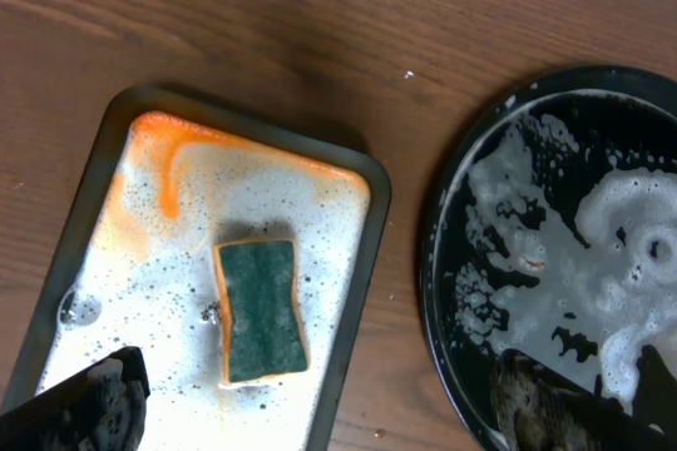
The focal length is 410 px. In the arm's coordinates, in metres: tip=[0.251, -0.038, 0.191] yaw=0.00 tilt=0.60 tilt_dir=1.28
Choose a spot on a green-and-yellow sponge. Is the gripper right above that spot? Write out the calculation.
Green-and-yellow sponge: pixel (260, 311)
Going straight down, the gripper lands at: (265, 307)
Offset right in the image ≈ -0.003 m
Offset up in the image ≈ -0.002 m
Image right, in the arm's axes = (cos(yaw), sin(yaw)) = (cos(0.00), sin(0.00)) = (1.000, 0.000)
Image up, in the arm's axes = (-sin(yaw), cos(yaw)) = (0.000, 1.000)
Move = offset right * image right + offset up * image up = -0.003 * (1.000, 0.000) + (-0.002) * (0.000, 1.000) = (-0.003, -0.002) m
Goal = tip + move = (0.251, -0.038) + (-0.003, -0.002) = (0.248, -0.040) m
Length of the move = sqrt((-0.003)^2 + (-0.002)^2) = 0.004 m
Lined up (within 0.02 m)? 0.004 < 0.02, so yes
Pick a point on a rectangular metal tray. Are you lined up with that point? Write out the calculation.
Rectangular metal tray: pixel (104, 138)
Going straight down, the gripper lands at: (265, 307)
Offset right in the image ≈ -0.106 m
Offset up in the image ≈ 0.108 m
Image right, in the arm's axes = (cos(yaw), sin(yaw)) = (cos(0.00), sin(0.00)) = (1.000, 0.000)
Image up, in the arm's axes = (-sin(yaw), cos(yaw)) = (0.000, 1.000)
Move = offset right * image right + offset up * image up = -0.106 * (1.000, 0.000) + 0.108 * (0.000, 1.000) = (-0.106, 0.108) m
Goal = tip + move = (0.251, -0.038) + (-0.106, 0.108) = (0.145, 0.070) m
Length of the move = sqrt((-0.106)^2 + 0.108^2) = 0.151 m
Lined up (within 0.02 m)? 0.151 >= 0.02, so no
